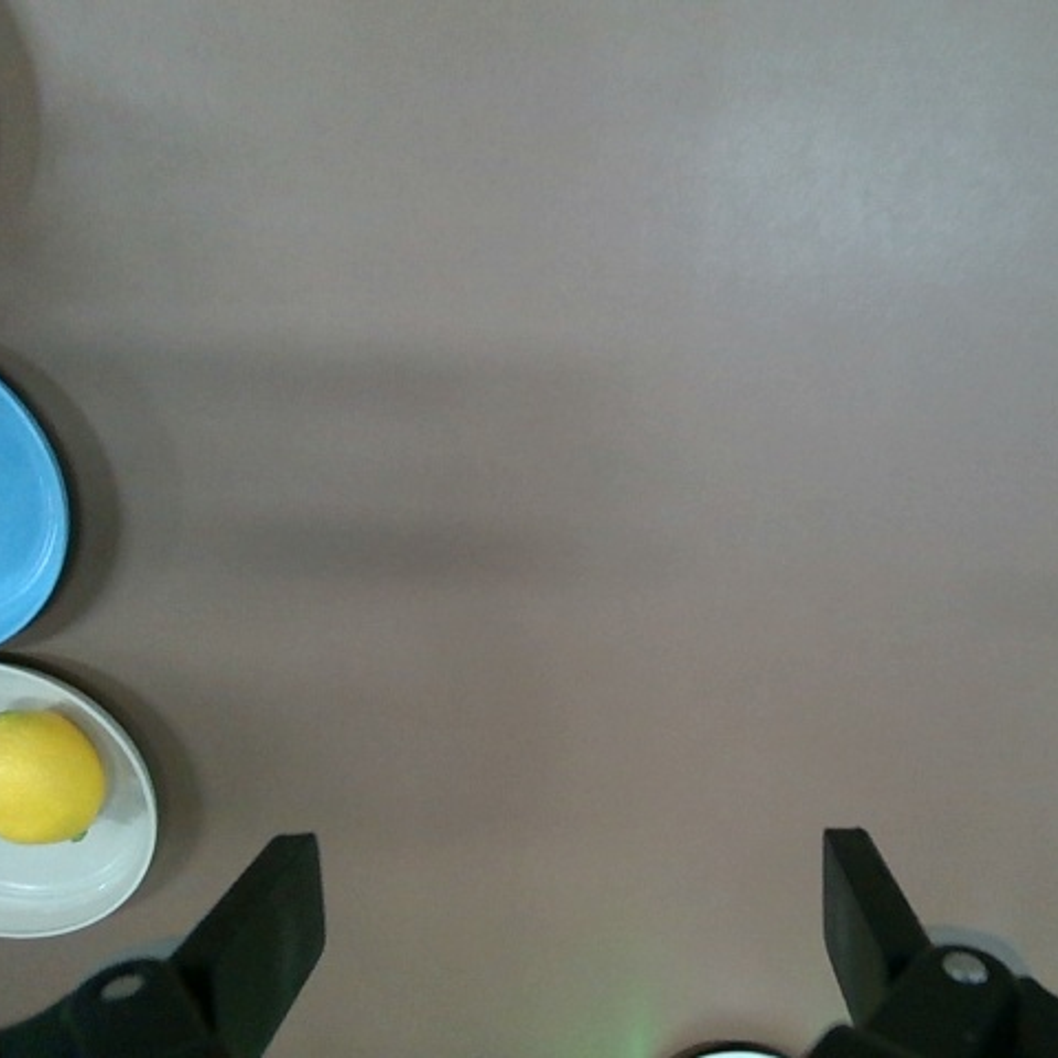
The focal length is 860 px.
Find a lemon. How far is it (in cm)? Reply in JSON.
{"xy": [31, 770], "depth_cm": 47.6}
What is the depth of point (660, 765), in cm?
53.2
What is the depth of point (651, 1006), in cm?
58.1
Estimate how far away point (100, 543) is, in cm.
49.1
